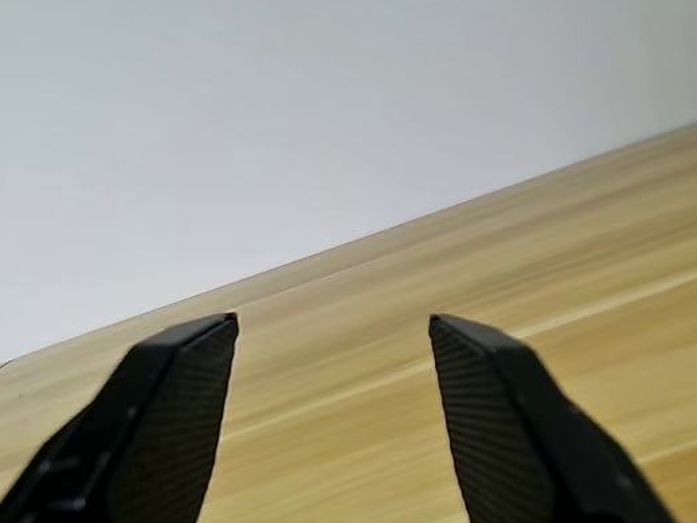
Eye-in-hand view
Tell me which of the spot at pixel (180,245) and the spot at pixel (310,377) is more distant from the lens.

The spot at pixel (180,245).

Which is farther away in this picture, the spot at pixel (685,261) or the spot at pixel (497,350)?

The spot at pixel (685,261).

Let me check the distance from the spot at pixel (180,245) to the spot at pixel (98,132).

0.159 meters.

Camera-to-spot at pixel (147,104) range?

0.470 meters.

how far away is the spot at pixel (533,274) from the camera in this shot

0.342 meters.

